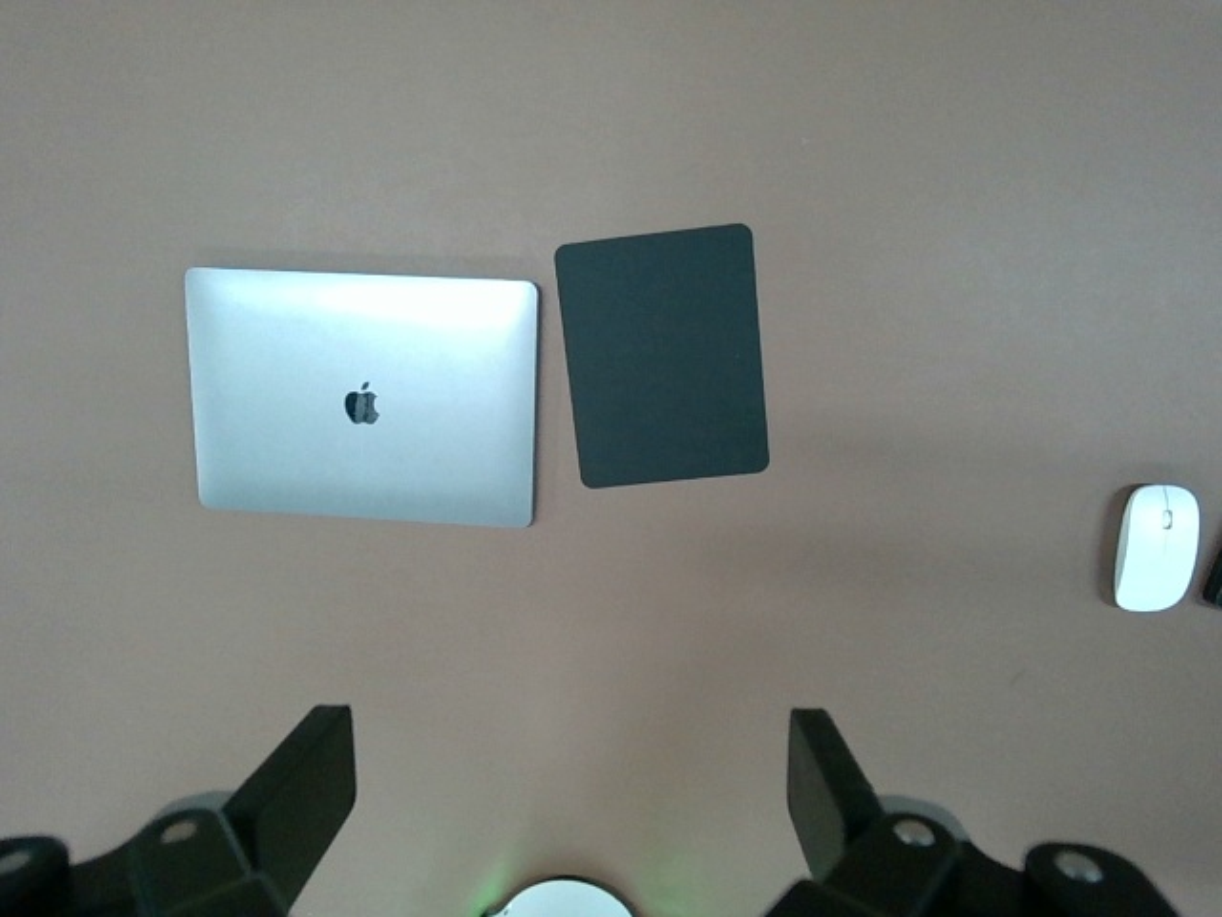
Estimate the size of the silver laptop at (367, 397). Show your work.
True size ~ 30.5 cm
Opposite edges: (190, 390), (534, 404)
Size in the image = sqrt((534 - 190)**2 + (404 - 390)**2) = 344 px
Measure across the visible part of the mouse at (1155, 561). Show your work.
True size ~ 10.9 cm
Opposite edges: (1150, 611), (1164, 485)
Size in the image = sqrt((1164 - 1150)**2 + (611 - 485)**2) = 127 px
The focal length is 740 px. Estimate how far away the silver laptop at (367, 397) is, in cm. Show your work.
Depth = focal length * true size / size in the image = 740 * 30.5 / 344 = 65.6 cm
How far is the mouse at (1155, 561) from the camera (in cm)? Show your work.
Depth = focal length * true size / size in the image = 740 * 10.9 / 127 = 63.5 cm
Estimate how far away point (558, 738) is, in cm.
69.7
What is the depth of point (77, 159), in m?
0.618
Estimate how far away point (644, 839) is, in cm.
71.3
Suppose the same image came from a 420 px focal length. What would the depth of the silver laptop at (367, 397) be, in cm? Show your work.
Depth = focal length * true size / size in the image = 420 * 30.5 / 344 = 37.2 cm
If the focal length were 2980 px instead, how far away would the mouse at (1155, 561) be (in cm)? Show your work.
Depth = focal length * true size / size in the image = 2980 * 10.9 / 127 = 255.8 cm
